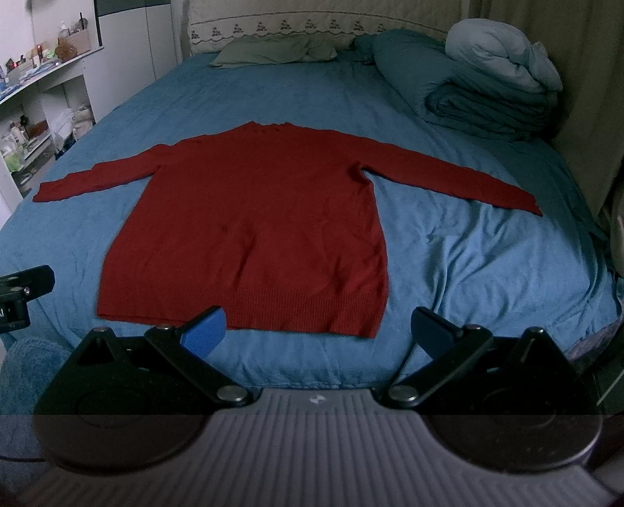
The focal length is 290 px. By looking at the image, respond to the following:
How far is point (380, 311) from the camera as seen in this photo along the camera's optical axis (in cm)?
36.3

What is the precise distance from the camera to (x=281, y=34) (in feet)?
4.74

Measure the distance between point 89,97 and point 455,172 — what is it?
4.754ft

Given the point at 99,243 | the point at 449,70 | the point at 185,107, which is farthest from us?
the point at 185,107

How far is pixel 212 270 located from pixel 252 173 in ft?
0.89

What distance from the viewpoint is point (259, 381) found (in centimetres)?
29.8

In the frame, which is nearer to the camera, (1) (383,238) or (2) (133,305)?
(2) (133,305)

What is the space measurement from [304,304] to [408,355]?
0.483ft

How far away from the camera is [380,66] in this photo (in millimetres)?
1142

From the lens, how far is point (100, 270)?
1.260 ft

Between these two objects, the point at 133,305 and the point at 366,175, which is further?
the point at 366,175

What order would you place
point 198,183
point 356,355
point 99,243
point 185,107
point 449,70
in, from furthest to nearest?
1. point 185,107
2. point 449,70
3. point 198,183
4. point 99,243
5. point 356,355

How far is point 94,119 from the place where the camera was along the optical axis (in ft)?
3.08

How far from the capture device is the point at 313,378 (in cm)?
30.7

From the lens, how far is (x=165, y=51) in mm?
1452

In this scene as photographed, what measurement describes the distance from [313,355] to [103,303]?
1.016 feet

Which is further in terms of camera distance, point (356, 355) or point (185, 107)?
point (185, 107)

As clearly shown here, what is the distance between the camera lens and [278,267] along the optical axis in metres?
0.41

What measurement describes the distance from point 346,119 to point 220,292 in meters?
0.69

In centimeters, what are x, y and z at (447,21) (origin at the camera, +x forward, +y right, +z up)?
(133.3, 86.1, 150.8)

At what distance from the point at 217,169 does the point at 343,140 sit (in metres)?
0.32

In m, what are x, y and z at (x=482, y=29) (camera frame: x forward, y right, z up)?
(0.606, 0.523, 0.699)

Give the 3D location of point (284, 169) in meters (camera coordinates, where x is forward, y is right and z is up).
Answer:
(0.600, -0.070, 0.169)
